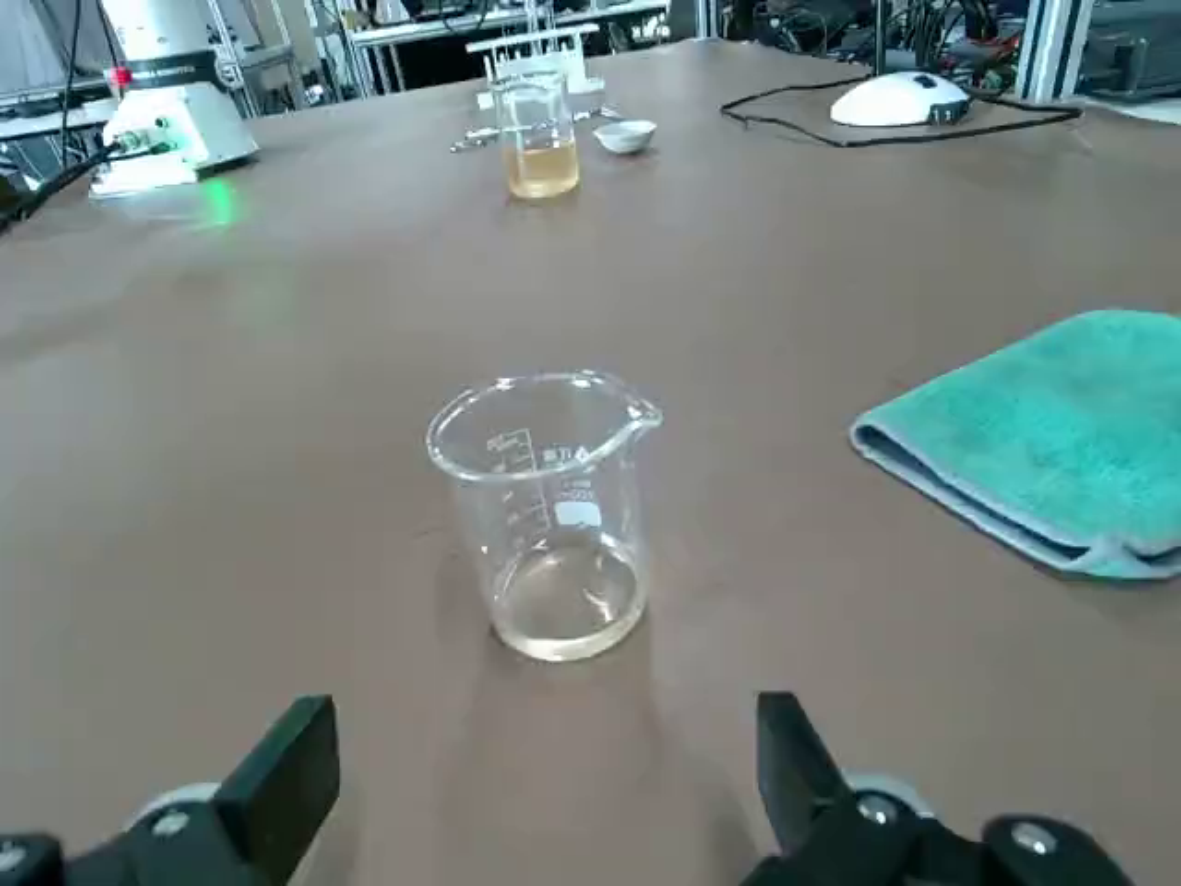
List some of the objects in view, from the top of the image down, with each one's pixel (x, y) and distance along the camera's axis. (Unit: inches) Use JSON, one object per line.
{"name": "white computer mouse", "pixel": [895, 98], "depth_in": 28.9}
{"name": "black cable", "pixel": [1052, 115], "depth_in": 26.5}
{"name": "clear glass beaker", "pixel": [534, 119], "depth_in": 25.4}
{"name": "small white dish", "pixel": [624, 137], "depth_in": 30.1}
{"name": "black cable", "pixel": [65, 178], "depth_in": 36.6}
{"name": "green cloth", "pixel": [1061, 443], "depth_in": 10.1}
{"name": "clear glass beaker", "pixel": [541, 467], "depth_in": 9.5}

